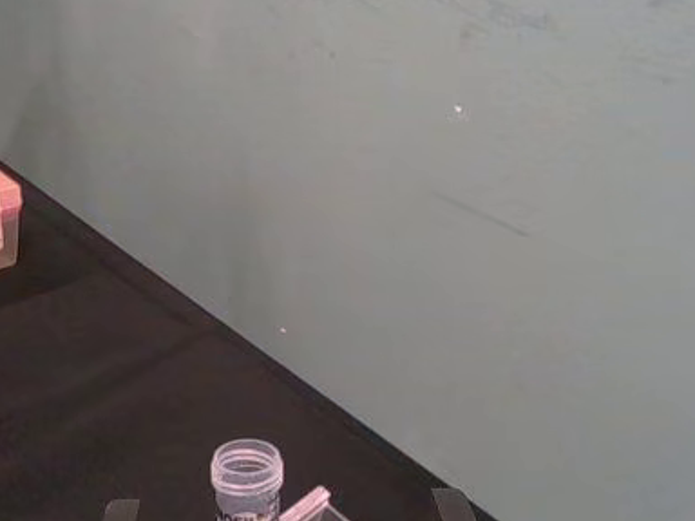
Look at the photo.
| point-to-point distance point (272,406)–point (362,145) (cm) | 43.0 |
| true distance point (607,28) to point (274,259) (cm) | 44.5 |
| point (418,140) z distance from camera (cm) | 71.1 |
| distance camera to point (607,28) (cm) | 59.0 |
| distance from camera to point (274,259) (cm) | 87.1 |
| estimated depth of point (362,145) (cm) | 75.0 |
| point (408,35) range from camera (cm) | 68.6 |
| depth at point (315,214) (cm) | 81.3 |
